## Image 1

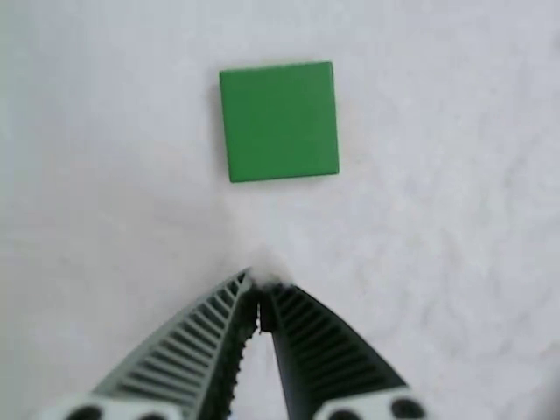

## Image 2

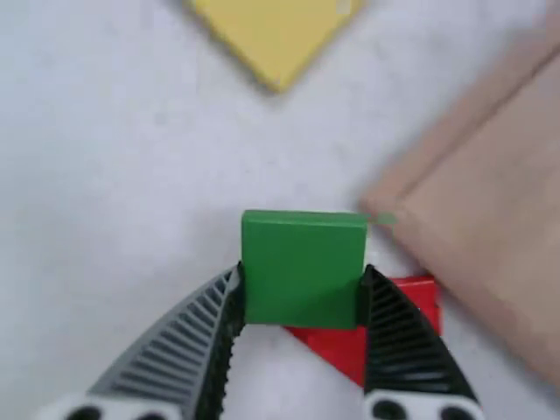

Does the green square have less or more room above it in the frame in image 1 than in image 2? Less
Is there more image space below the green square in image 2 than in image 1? No
